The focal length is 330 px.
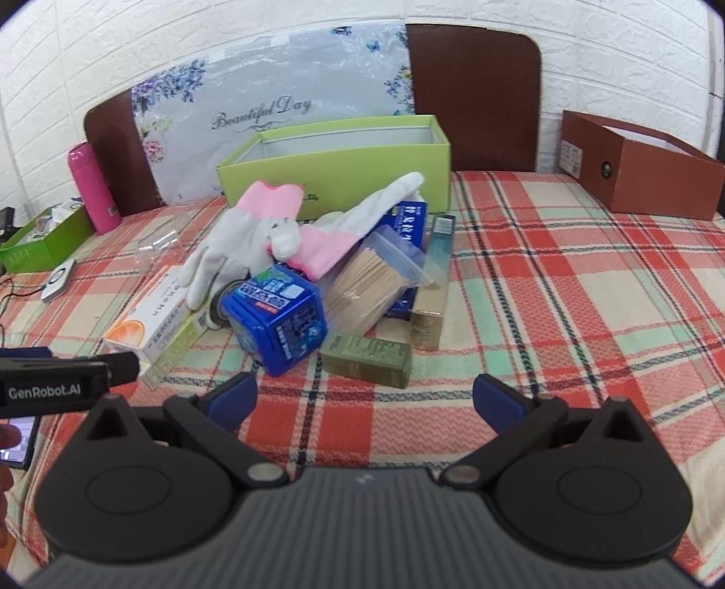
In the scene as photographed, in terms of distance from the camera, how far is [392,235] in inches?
10.88

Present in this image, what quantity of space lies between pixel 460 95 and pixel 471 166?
0.393 ft

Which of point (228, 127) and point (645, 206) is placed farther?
point (228, 127)

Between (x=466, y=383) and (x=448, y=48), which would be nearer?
(x=466, y=383)

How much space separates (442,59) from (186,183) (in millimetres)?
486

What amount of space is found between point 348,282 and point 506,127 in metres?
0.396

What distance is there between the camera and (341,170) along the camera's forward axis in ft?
1.182

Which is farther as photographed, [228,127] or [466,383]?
[228,127]

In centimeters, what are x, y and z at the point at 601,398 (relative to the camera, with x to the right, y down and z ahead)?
(16.9, 7.5, 18.7)

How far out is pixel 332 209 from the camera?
39.8 centimetres

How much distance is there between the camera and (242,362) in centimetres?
24.9

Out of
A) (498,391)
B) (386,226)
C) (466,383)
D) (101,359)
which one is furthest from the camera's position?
(386,226)

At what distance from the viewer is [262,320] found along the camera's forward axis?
210mm

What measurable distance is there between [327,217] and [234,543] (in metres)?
0.352

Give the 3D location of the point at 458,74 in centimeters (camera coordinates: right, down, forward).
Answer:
(14.2, -32.6, 41.1)

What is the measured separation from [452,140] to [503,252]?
249mm

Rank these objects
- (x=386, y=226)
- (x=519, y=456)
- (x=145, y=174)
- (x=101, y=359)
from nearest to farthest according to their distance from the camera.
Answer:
(x=519, y=456), (x=101, y=359), (x=386, y=226), (x=145, y=174)

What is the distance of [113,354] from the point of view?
0.147 m

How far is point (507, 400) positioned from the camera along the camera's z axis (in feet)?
0.320

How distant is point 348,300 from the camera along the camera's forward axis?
261mm

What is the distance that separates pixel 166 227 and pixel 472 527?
548 millimetres

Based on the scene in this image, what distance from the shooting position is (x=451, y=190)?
43.7 cm

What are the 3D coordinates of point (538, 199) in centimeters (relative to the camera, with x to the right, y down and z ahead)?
(23.6, -12.7, 39.9)
